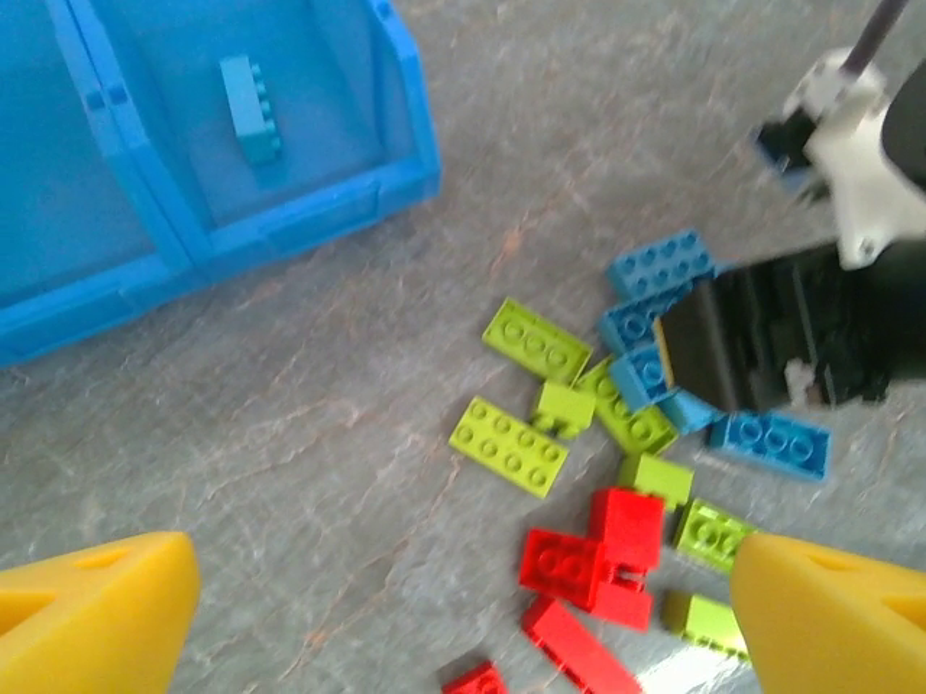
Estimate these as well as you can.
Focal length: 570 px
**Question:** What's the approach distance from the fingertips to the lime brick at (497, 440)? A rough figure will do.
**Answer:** 21 cm.

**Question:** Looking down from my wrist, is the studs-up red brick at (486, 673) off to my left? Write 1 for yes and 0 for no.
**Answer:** 0

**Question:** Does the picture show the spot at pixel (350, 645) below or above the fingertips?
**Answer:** Below.

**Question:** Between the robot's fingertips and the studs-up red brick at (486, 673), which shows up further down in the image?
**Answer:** The studs-up red brick at (486, 673).

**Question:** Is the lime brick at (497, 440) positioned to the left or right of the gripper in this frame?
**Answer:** Right!

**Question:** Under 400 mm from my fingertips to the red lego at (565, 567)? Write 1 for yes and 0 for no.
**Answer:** 1

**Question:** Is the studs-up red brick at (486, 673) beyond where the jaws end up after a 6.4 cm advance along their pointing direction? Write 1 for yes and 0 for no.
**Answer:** 1

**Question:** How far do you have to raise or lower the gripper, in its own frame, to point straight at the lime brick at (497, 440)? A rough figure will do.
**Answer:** Down by 12 cm.

